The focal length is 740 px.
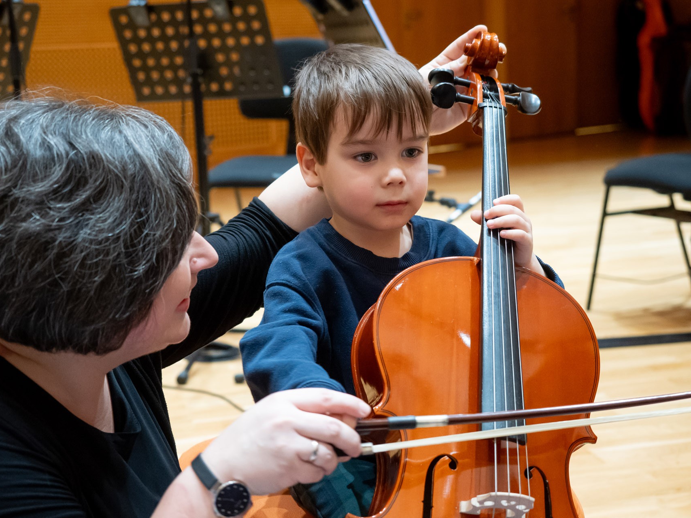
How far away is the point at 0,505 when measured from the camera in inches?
26.7

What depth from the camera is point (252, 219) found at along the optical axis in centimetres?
123

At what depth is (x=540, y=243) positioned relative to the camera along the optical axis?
13.8 ft

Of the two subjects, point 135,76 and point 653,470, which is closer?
point 653,470

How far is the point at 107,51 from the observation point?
5978 millimetres

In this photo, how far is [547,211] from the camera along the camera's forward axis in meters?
4.97

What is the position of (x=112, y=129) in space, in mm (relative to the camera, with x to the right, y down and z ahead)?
(-240, -133, 761)

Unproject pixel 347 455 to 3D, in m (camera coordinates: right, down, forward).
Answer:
(0.00, 0.19, 0.70)

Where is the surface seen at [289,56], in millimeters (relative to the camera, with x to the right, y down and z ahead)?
(-289, -1040, 3810)

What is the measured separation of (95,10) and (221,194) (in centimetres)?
175

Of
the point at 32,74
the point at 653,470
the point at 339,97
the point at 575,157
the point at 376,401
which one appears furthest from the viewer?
the point at 575,157

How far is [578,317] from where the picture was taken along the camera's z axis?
3.35 feet

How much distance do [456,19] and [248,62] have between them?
5.06 metres

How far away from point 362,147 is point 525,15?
719 cm

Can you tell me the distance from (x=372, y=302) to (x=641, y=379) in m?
1.77

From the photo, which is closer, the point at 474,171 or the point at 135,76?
the point at 135,76

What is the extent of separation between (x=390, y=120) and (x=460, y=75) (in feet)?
0.84

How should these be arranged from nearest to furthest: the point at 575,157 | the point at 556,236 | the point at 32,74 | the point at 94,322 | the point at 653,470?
the point at 94,322 < the point at 653,470 < the point at 556,236 < the point at 32,74 < the point at 575,157

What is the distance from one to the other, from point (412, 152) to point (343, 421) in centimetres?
54

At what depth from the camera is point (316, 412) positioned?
2.28ft

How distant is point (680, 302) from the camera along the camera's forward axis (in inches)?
131

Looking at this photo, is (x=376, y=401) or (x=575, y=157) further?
(x=575, y=157)

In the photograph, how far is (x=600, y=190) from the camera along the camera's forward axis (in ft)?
18.1
